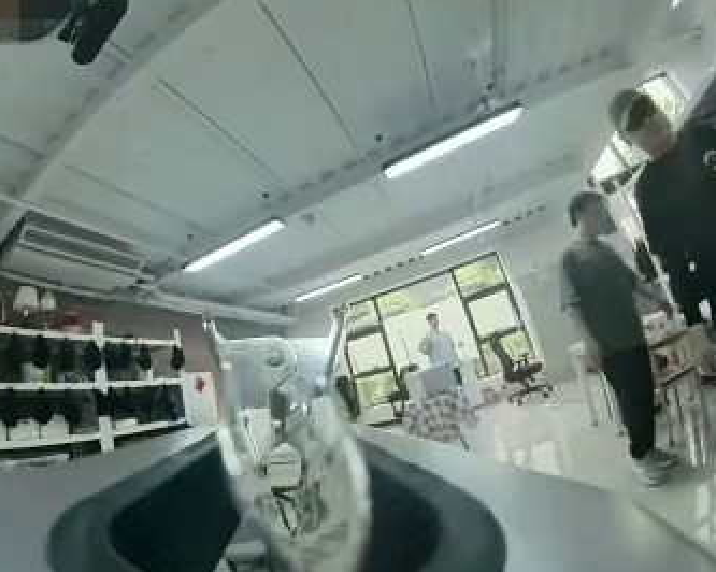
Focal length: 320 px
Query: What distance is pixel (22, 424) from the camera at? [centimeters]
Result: Approximately 141.6 centimeters.
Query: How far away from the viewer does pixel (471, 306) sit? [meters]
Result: Pixel (471, 306) sits about 5.586 meters away.
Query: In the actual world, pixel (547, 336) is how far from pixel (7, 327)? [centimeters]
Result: About 663.2 centimeters, straight-line.
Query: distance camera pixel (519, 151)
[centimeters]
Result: Its depth is about 357.9 centimeters.
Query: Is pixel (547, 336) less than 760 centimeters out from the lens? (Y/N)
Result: Y
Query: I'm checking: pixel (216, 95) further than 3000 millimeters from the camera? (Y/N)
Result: N
